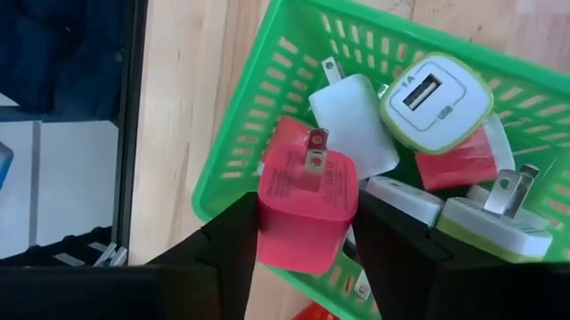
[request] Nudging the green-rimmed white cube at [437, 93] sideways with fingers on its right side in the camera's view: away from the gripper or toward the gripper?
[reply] Toward the gripper
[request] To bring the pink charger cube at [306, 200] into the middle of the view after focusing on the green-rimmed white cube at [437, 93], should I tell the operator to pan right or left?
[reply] Left
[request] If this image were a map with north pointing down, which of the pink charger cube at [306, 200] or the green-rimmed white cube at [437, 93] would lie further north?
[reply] The pink charger cube
